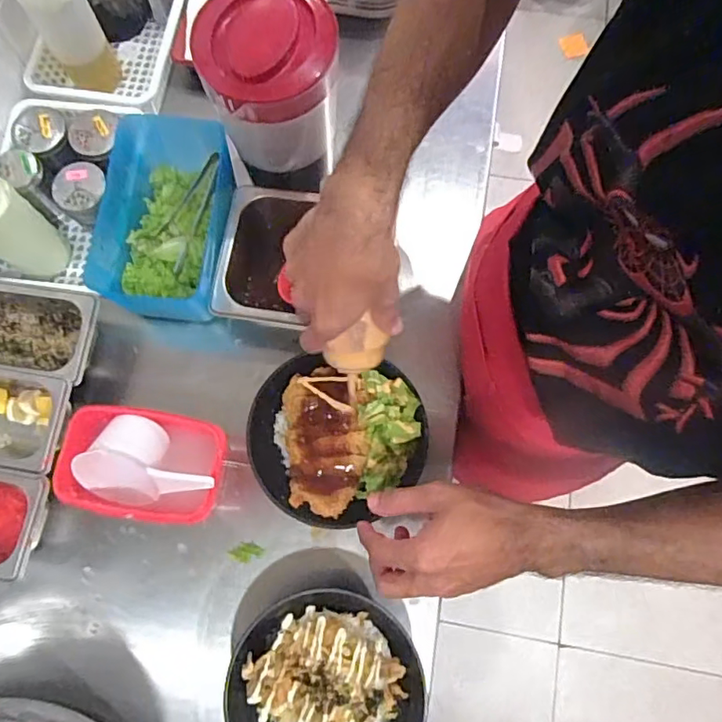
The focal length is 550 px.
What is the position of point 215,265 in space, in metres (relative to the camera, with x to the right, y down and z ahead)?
(-0.163, -0.107, 0.611)

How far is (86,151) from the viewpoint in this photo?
64.4cm

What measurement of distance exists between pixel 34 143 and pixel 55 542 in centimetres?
47.4

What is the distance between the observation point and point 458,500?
0.438 meters

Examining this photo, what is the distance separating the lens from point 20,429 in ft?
2.122

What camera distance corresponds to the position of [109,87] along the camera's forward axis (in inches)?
30.20

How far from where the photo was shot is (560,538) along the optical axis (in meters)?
0.418

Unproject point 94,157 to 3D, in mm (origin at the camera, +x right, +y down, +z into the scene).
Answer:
(-317, -241, 641)

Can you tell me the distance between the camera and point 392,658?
533mm

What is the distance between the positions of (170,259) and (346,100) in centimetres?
34.9

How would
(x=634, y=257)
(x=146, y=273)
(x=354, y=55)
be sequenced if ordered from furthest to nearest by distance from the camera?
(x=354, y=55) → (x=146, y=273) → (x=634, y=257)

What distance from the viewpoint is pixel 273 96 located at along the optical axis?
19.79 inches

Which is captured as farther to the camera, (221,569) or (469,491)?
(221,569)

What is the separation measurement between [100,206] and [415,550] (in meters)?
0.502

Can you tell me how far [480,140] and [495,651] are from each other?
1.210 m

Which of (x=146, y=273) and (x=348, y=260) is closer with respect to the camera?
(x=348, y=260)

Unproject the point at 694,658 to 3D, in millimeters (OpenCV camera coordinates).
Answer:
(829, 739, 1393)

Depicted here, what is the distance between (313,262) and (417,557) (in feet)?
0.790

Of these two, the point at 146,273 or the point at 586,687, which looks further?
the point at 586,687

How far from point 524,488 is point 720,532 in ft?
0.830

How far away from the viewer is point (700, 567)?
15.62 inches

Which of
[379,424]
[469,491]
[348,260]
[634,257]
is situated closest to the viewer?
[634,257]

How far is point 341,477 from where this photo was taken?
1.849 feet
